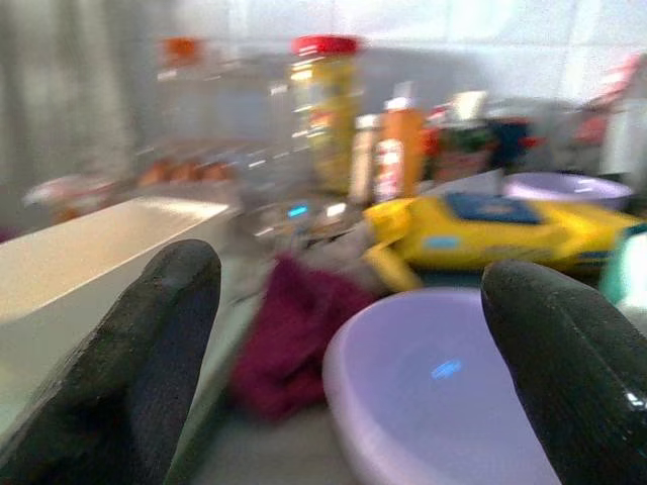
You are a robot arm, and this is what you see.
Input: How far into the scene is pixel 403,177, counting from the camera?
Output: ~54 cm
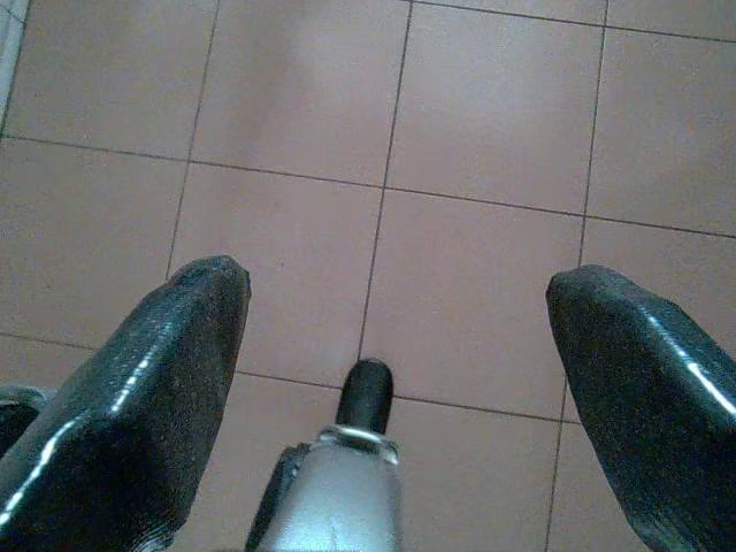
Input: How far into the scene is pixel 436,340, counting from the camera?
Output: ~67 cm
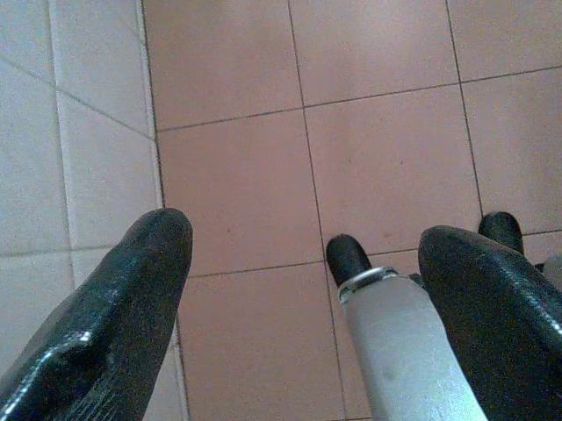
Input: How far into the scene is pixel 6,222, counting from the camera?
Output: ~33 cm
